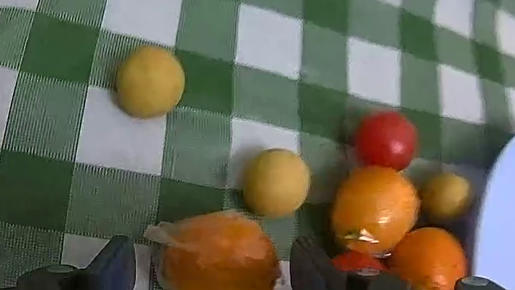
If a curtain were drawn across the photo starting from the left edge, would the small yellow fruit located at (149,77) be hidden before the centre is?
yes
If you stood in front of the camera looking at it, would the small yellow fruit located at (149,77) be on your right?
yes
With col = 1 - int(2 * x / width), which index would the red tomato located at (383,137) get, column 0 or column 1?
column 0
